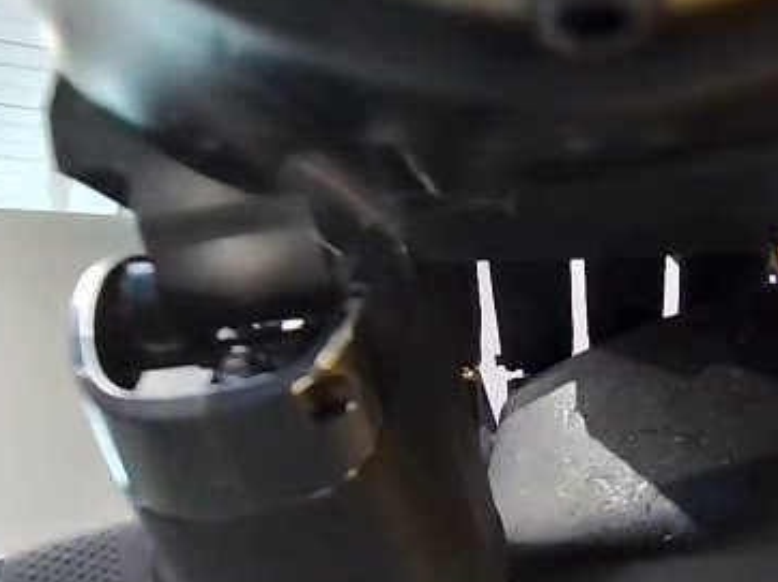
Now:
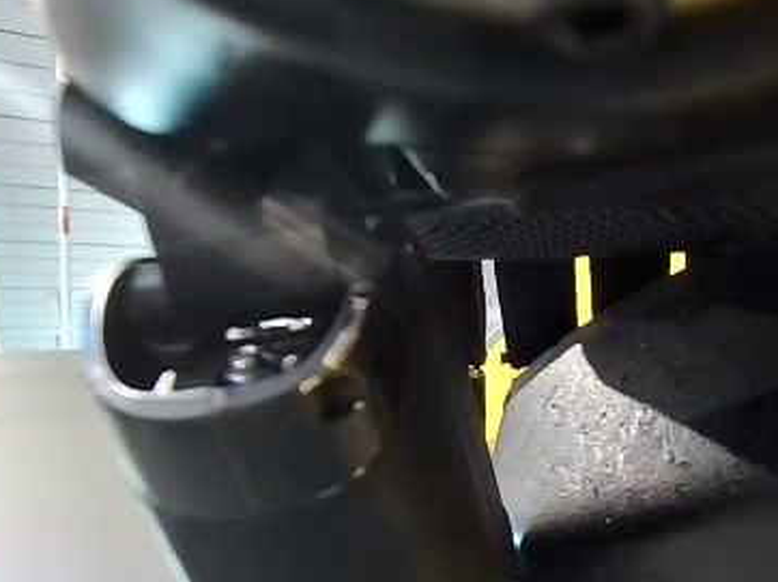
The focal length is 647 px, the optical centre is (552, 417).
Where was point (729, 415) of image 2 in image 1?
moved
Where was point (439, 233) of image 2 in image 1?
on the gripper
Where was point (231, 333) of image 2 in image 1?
moved
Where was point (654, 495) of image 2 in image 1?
moved
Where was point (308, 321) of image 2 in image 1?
moved
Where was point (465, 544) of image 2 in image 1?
on the gripper
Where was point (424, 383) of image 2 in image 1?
on the gripper
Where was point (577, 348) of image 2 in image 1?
moved
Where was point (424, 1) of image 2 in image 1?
on the gripper
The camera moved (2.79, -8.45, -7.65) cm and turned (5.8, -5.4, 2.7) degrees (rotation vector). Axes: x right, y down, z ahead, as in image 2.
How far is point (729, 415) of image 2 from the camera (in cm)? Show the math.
Same point in image 1: it moved, so can't triangulate
Depth ≈ 7.1 cm
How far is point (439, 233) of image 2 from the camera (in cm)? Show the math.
Same point in image 1: it moves with the camera, so can't triangulate
Depth ≈ 6.1 cm
